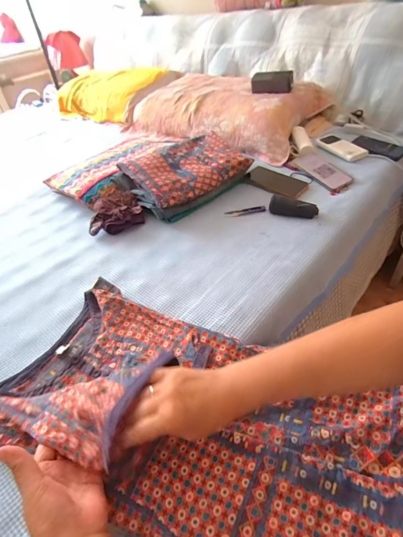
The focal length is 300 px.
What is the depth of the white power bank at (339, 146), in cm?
89.0
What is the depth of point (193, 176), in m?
0.765
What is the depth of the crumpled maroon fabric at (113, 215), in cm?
76.3
